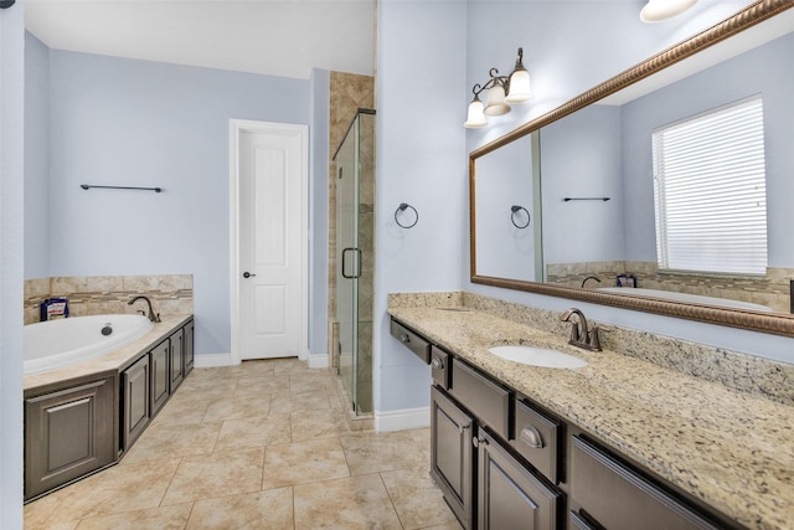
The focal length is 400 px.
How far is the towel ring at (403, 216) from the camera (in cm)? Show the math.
Edge pixels: (405, 202), (405, 229)
Physical size ≈ 17.6 cm
Size in the image = 229 - 202 = 27 px
Depth = focal length * physical size / size in the image = 400 * 17.6 / 27 = 260.7 cm
